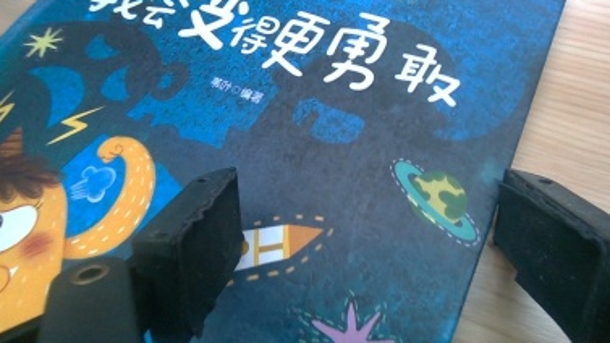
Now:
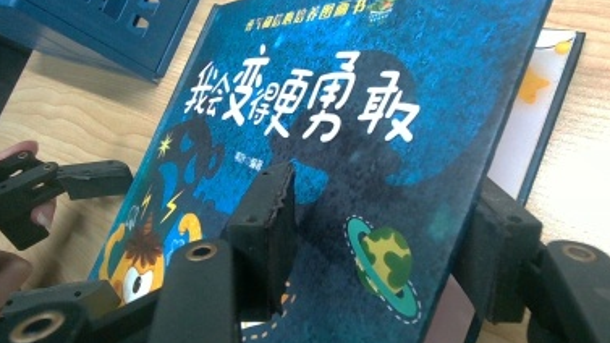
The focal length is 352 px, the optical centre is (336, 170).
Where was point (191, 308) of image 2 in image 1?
on the gripper
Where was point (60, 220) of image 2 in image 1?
out of view
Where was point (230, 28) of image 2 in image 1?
out of view
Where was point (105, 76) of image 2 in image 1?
out of view
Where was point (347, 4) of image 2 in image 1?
out of view
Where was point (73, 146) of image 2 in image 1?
out of view
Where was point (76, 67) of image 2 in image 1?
out of view
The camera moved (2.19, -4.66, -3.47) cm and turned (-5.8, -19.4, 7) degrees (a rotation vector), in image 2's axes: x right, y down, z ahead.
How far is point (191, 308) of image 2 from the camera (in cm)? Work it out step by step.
Match in image 1: it moves with the camera, so can't triangulate
Depth by eye: about 5.5 cm
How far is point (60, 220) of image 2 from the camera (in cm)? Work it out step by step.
Match in image 1: out of view, so can't triangulate
Depth by eye: about 27.7 cm
